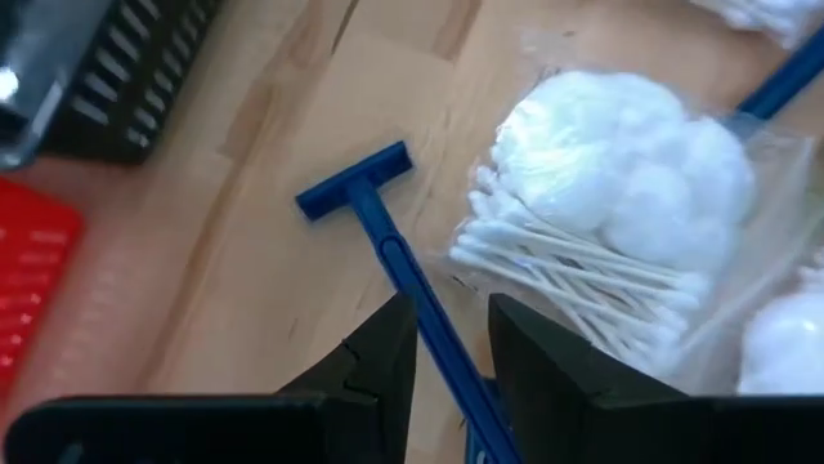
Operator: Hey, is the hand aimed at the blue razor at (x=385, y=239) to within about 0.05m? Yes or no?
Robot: Yes
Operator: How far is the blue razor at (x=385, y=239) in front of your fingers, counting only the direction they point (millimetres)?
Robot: About 26mm along the axis.
